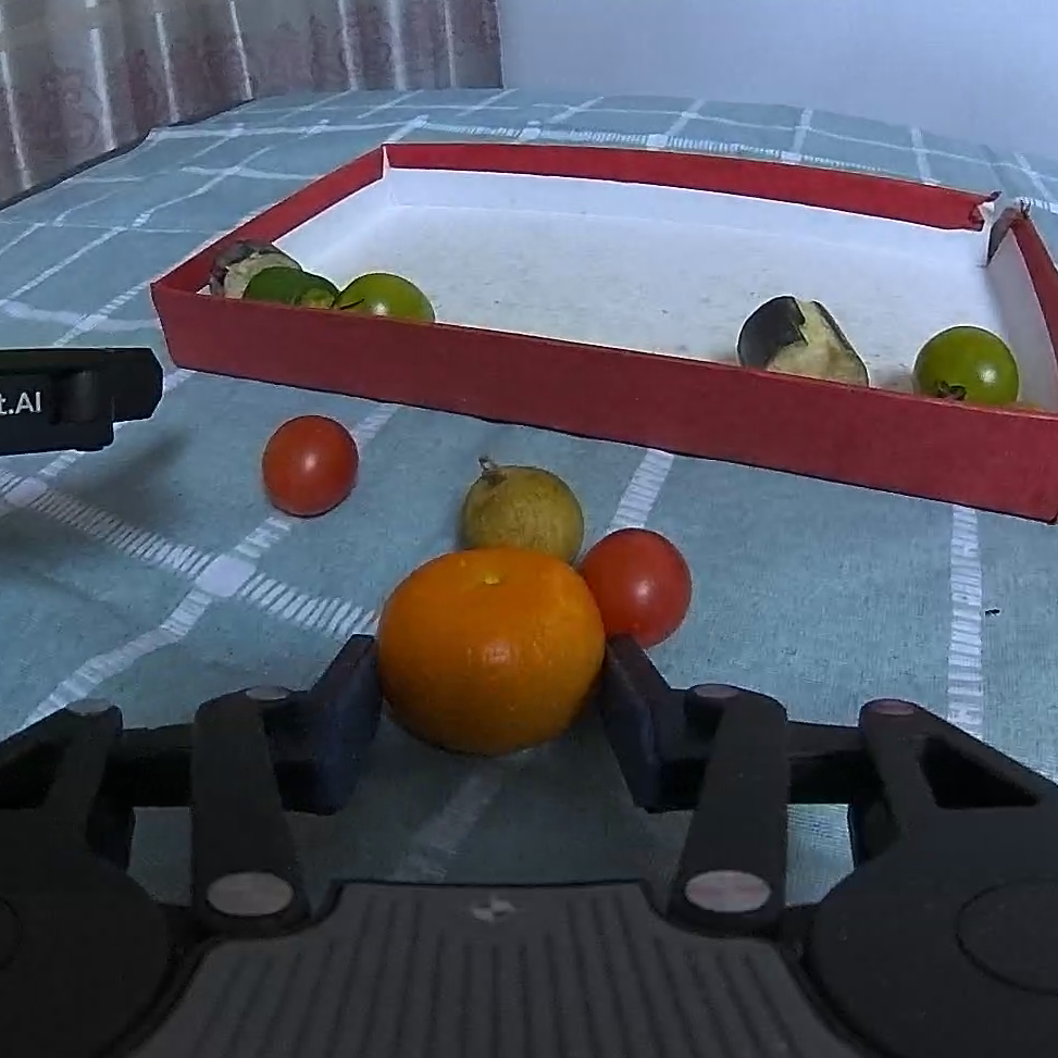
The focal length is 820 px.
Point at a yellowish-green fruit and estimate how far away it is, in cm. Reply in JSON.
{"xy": [524, 511], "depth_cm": 18.5}
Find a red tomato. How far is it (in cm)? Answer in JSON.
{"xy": [636, 585], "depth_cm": 16.4}
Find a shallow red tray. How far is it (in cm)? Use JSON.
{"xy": [609, 389], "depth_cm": 22.6}
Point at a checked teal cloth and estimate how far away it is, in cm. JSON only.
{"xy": [1044, 661], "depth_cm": 15.6}
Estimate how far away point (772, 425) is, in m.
0.212
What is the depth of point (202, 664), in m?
0.177
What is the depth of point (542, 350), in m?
0.226
